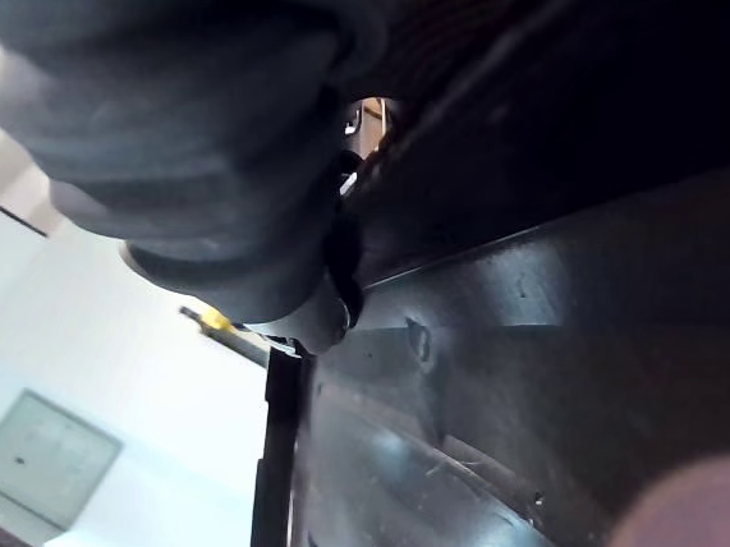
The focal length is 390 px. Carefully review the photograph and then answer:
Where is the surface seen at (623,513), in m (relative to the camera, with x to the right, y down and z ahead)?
(0.044, 0.041, 0.067)

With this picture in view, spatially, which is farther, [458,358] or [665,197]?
[458,358]

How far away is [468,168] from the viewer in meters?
0.080

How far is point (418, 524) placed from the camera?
0.387 feet

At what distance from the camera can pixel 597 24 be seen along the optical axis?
4.5 cm

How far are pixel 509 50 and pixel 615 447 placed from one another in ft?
0.216

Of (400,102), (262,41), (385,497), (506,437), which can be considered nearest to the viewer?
(262,41)

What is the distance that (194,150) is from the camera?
50 millimetres

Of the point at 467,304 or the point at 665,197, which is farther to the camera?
the point at 467,304

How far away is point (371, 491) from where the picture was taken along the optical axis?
5.68 inches

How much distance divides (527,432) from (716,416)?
3.6 cm

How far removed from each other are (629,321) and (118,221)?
0.279 ft

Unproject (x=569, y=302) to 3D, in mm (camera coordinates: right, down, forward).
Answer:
(40, 6, 79)

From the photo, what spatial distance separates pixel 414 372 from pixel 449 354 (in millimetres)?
18

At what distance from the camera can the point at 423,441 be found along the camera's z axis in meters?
0.119

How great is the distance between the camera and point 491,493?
95 mm

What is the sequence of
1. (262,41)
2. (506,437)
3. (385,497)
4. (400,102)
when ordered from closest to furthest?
(262,41)
(400,102)
(506,437)
(385,497)

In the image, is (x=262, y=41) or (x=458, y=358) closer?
(x=262, y=41)

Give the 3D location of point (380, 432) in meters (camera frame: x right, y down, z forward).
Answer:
(0.006, 0.059, 0.142)

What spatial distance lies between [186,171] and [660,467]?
0.085 m

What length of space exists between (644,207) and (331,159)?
0.052 metres

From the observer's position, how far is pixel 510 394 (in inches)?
3.56

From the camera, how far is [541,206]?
80 mm
